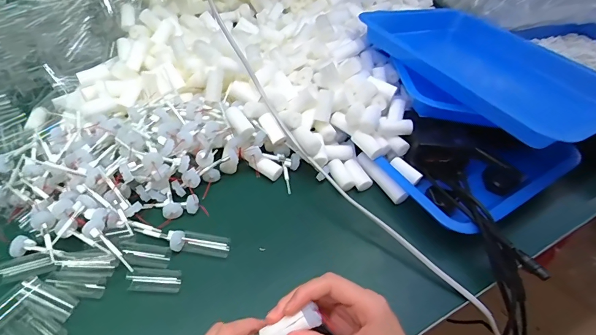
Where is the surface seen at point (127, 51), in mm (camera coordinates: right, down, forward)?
(-247, -168, 519)

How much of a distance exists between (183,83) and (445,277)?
0.404m

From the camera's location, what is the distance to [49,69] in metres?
0.510

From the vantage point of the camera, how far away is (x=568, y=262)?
1.297 m

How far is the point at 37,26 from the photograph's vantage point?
0.583 metres

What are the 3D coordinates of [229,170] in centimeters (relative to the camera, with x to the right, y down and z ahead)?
(-8.7, 0.4, 46.2)

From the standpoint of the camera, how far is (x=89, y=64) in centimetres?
53.0

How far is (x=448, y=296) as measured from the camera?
0.390 metres

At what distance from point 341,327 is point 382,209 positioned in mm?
177

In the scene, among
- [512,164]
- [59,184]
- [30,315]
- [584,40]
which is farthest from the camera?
[584,40]

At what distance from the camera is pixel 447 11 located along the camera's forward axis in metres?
0.688

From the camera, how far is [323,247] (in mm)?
421

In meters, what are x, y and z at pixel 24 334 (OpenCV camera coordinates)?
(-0.237, 0.144, 0.309)

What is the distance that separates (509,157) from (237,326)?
41.9 cm

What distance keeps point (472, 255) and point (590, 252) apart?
122.6 centimetres

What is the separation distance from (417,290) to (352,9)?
477mm

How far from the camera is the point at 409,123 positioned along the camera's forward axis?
47.5 centimetres

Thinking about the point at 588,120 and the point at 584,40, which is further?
the point at 584,40

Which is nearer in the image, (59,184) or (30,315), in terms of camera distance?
(30,315)

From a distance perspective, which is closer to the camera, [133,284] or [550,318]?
[133,284]

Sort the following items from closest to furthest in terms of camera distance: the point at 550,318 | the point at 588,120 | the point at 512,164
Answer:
1. the point at 512,164
2. the point at 588,120
3. the point at 550,318

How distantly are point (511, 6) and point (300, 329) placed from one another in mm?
732

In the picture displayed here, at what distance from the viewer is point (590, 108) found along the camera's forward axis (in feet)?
1.851
